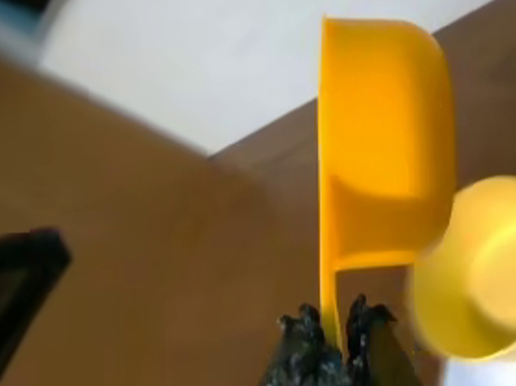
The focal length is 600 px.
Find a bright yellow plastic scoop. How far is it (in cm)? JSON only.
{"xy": [385, 95], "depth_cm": 12.6}
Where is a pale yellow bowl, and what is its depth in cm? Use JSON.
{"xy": [503, 281], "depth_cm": 40.4}
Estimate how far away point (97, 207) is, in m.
1.020
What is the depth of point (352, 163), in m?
0.123
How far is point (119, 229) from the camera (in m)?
1.030
